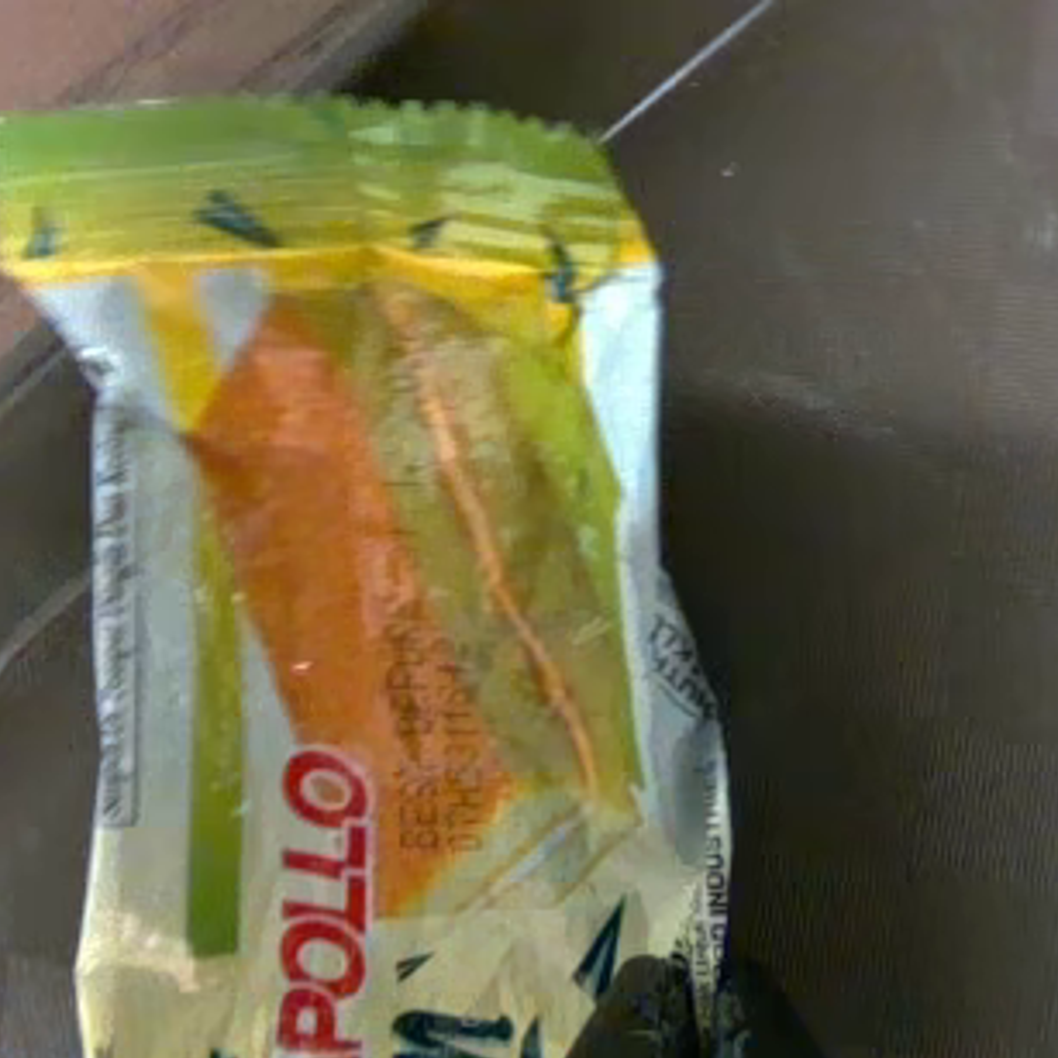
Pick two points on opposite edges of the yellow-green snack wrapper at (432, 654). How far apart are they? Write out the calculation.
Actual size ≈ 4.8 cm
Opposite edges: (98, 688), (685, 629)
Size in the image = √((685 - 98)² + (688 - 629)²) = 590 px
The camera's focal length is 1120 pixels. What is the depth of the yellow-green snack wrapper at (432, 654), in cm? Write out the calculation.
Distance = focal length × actual size / size in the image = 1120 × 4.8 / 590 = 9.1 cm
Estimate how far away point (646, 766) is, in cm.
9.2
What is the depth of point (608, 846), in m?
0.09
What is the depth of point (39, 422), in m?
0.12
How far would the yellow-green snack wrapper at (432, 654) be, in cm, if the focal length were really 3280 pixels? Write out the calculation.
Distance = focal length × actual size / size in the image = 3280 × 4.8 / 590 = 26.7 cm
